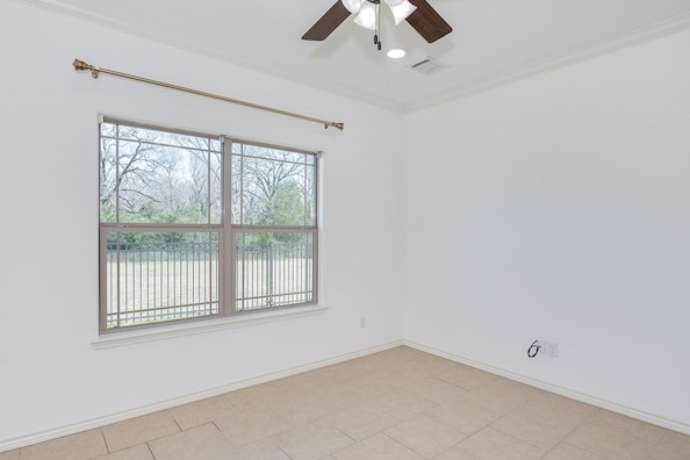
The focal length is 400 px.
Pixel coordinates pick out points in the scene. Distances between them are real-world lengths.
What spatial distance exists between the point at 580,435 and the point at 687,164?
1.89 meters

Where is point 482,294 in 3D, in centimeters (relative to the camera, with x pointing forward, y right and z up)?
(372, 130, -61)

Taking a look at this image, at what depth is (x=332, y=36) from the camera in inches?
116

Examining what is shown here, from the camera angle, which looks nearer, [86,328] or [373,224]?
[86,328]

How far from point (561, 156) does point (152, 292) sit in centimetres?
332

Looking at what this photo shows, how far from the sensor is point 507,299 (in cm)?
353

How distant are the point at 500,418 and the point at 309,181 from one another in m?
2.52

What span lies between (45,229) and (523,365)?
145 inches

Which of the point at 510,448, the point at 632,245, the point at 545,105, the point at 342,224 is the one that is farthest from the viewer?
the point at 342,224

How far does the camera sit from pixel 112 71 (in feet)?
8.78

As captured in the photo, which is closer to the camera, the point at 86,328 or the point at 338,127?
the point at 86,328

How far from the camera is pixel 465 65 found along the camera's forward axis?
133 inches

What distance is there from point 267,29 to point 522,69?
211 cm

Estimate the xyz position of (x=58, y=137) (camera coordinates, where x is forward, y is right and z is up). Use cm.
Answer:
(254, -177, 57)

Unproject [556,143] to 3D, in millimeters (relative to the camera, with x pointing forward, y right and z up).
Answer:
(3213, 1717, 700)

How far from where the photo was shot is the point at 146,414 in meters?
2.80

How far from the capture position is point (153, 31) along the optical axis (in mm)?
2842

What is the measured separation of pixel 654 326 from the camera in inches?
106

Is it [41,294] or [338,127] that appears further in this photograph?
[338,127]

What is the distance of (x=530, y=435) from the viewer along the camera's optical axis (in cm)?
253

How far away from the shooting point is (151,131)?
294cm

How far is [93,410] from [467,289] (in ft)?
10.3

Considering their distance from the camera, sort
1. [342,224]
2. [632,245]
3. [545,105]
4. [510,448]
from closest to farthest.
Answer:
[510,448] < [632,245] < [545,105] < [342,224]
